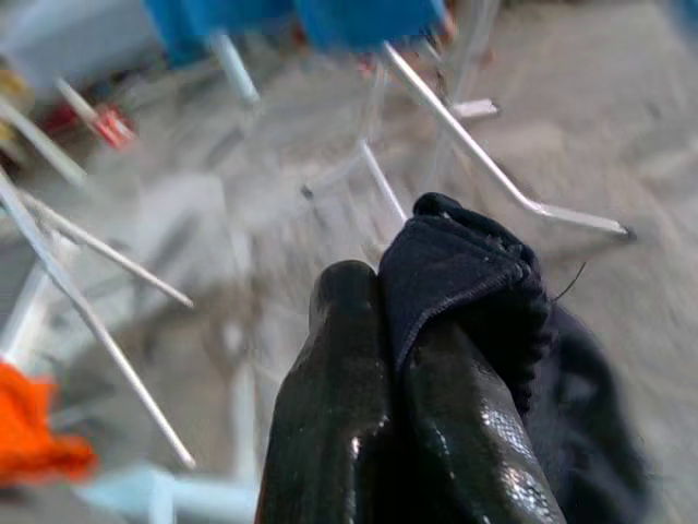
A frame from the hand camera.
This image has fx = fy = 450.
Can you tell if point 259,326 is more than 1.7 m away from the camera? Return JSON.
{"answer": false}
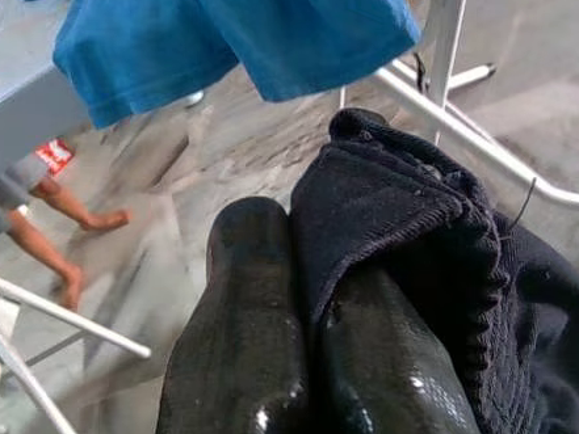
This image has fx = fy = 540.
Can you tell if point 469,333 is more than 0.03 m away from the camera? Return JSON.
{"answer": true}
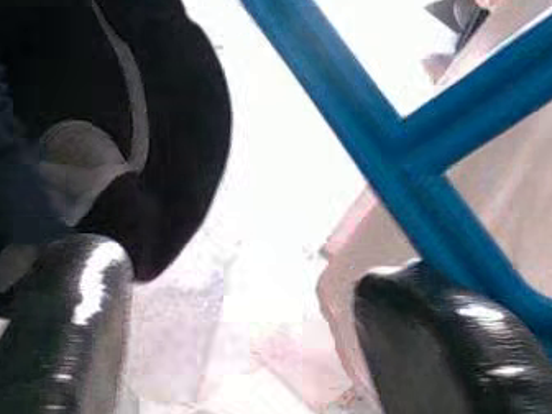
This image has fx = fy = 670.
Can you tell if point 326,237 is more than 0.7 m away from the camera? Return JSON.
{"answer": true}
